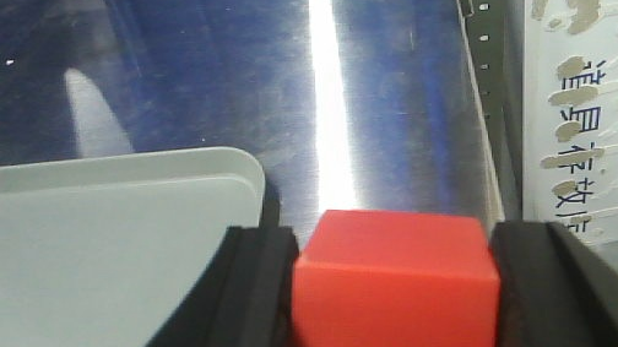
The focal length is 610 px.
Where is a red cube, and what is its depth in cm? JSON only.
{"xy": [395, 305], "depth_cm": 9.8}
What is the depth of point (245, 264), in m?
0.10
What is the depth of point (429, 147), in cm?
36.0
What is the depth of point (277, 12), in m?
0.48
